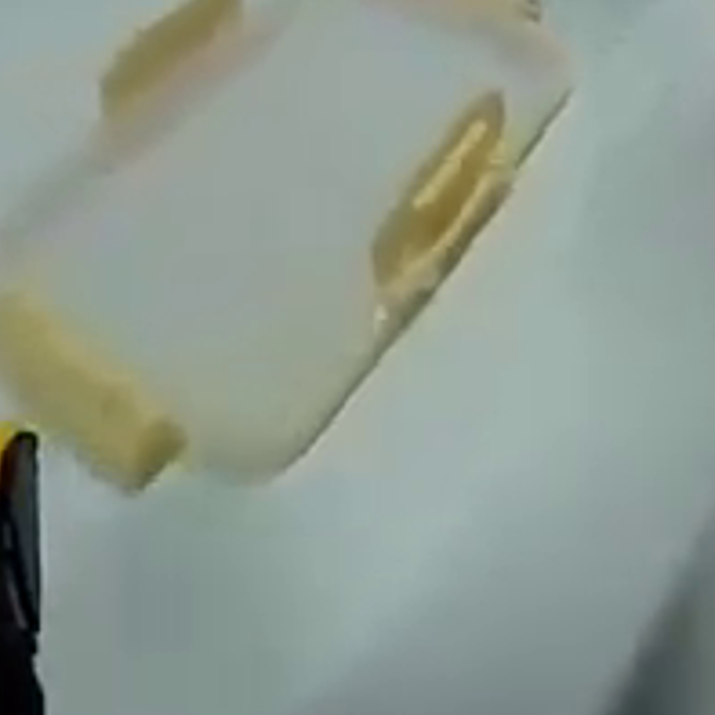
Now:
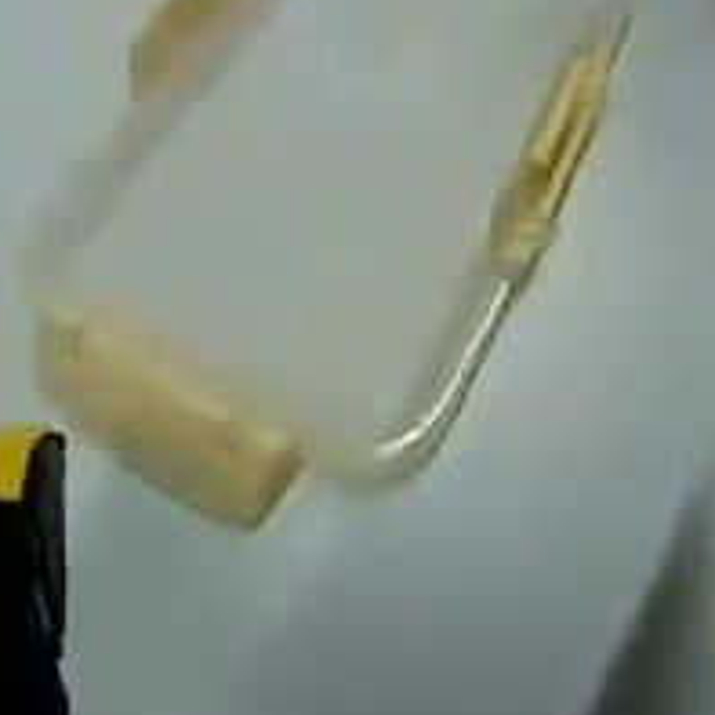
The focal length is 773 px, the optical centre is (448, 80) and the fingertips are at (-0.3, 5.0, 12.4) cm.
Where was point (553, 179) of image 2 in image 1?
[448, 229]
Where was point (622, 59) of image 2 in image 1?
[553, 134]
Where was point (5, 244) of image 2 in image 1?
out of view
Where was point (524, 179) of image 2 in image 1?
[407, 223]
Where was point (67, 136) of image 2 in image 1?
[38, 148]
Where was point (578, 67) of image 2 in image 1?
[477, 130]
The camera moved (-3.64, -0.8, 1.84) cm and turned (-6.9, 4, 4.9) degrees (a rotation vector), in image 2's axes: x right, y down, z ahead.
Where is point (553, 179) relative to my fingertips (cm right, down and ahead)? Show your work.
Match in image 1: (448, 229)
Lens distortion: small
Without the rotation = (448, 229) rotated by (6.9, -4, -4.9) degrees = (403, 136)
Shift in x = 403 - 553 = -150 px
Pixels from centre = 403 - 448 = -45 px
Depth = (focal length · move right - pixels from centre · move ahead) / shift = (773 · (-3.64) - (-45) · 1.84) / (-150) = (-2813.72 - (-82.8)) / (-150) = -2730.92 / (-150) = 18.2 cm
Right of the camera = (x - centre x) · depth / focal length = (553 - 448) · 18.2 / 773 = 2.5 cm
Down from the camera = (y - centre y) · depth / focal length = (179 - 80) · 18.2 / 773 = 2.3 cm
From the fingertips = (right, down, depth) - fingertips = (2.5, 2.3, 18.2) - (-0.3, 5.0, 12.4) = (2.8, -2.7, 5.8) cm
Would the fingertips close on that exact spot? no
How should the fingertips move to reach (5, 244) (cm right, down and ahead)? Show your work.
Match in image 1: out of view, so can't triangulate
Depth ≈ 17.4 cm
Right of the camera ≈ -11.5 cm
Down from the camera ≈ 4.3 cm
From the fingertips = (right, down, depth) - fingertips = (-11.5, 4.3, 17.4) - (-0.3, 5.0, 12.4) = (-11.2, -0.7, 5.0) cm
Would the fingertips close on that exact spot? no
